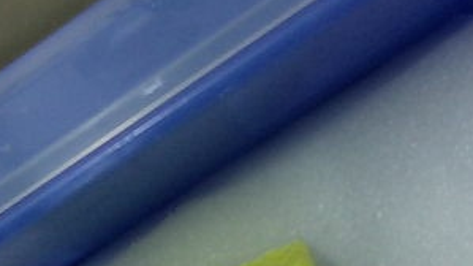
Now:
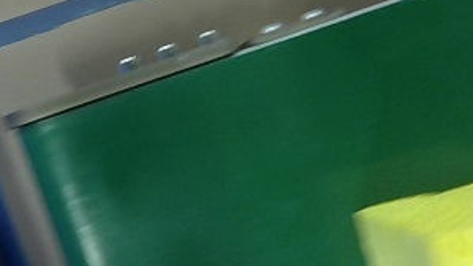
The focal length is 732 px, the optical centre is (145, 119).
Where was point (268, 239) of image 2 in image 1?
out of view
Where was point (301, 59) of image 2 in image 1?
out of view
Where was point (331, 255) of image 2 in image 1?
out of view
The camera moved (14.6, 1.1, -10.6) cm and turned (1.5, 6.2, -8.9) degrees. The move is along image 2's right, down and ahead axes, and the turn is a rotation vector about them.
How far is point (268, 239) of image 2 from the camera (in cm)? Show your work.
Same point in image 1: out of view, so can't triangulate
Depth ≈ 24.4 cm
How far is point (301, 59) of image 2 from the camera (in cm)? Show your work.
Same point in image 1: out of view, so can't triangulate
Depth ≈ 23.9 cm
